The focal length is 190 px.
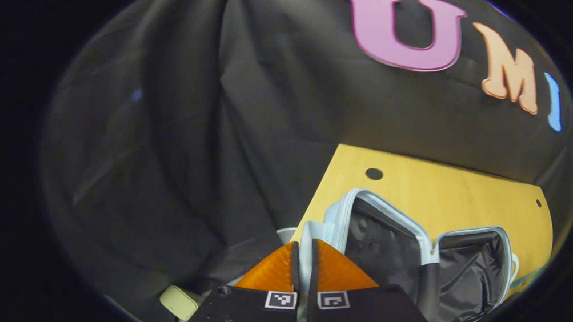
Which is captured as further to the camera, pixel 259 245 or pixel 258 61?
pixel 259 245

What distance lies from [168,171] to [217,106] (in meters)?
0.304

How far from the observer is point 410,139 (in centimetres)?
45.0

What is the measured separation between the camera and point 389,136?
0.480 meters

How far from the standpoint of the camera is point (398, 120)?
17.00 inches

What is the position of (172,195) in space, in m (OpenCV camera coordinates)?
(-0.397, 0.129, 0.534)

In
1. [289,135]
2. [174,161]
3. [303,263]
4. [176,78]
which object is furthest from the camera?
[289,135]

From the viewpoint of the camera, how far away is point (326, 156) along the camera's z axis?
25.73 inches

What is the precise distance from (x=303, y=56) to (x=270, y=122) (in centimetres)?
29.1

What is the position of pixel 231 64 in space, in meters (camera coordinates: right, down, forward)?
(-0.196, -0.365, 0.517)

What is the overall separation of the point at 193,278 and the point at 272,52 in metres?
1.105

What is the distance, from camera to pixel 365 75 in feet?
1.276

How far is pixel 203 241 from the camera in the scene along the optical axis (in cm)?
68.5

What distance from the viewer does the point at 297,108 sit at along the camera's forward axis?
55.7 cm

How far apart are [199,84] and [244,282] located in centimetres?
61.1

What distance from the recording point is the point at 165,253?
51.5 centimetres

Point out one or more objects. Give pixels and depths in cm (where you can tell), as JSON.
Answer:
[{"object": "wooden table", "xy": [457, 198], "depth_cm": 31.4}, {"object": "pale blue suitcase", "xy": [400, 226]}]

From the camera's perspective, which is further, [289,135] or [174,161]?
[289,135]
